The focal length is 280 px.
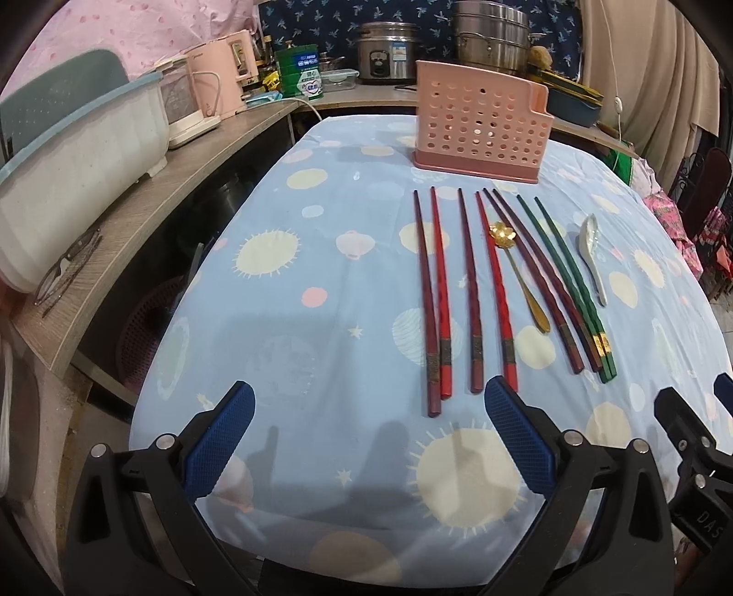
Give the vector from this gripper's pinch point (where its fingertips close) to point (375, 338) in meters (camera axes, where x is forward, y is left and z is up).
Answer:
(0.057, -0.006, 0.007)

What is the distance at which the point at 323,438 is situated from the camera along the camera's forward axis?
0.480ft

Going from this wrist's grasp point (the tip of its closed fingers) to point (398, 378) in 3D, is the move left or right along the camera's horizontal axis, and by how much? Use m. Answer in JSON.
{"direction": "right", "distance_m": 0.020}

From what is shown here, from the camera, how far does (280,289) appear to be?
0.22 meters

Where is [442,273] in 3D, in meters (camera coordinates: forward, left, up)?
(0.221, -0.061, 0.020)

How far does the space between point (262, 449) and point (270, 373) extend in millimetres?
51

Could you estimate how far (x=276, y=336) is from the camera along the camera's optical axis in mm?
192

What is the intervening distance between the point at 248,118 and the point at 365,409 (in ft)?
2.08

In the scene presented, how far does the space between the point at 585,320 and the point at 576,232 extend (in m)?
0.14

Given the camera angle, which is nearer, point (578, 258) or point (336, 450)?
point (336, 450)

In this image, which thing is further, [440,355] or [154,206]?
[154,206]

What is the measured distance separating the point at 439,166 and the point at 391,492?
356 mm

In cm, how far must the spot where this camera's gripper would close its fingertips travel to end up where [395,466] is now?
6.0

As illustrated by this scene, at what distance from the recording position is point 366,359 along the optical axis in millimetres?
178

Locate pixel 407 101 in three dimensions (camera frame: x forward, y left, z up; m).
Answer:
(0.593, -0.102, 0.503)

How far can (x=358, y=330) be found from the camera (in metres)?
0.19

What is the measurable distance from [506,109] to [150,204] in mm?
460

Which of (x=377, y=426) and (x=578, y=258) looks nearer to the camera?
(x=377, y=426)

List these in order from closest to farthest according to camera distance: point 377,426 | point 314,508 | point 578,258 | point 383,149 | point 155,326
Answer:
point 314,508 → point 377,426 → point 578,258 → point 383,149 → point 155,326

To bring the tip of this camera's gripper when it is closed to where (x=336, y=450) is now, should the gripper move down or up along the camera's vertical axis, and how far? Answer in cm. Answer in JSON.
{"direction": "down", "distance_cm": 5.1}

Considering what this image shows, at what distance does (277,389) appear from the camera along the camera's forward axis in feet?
0.55

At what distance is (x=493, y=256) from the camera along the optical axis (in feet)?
0.75

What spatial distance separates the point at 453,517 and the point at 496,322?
135 mm

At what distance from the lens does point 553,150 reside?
43.5 centimetres

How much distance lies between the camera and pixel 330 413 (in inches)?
6.15

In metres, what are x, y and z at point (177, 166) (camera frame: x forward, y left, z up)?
(0.350, 0.313, 0.217)

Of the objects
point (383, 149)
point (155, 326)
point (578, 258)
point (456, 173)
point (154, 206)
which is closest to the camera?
point (578, 258)
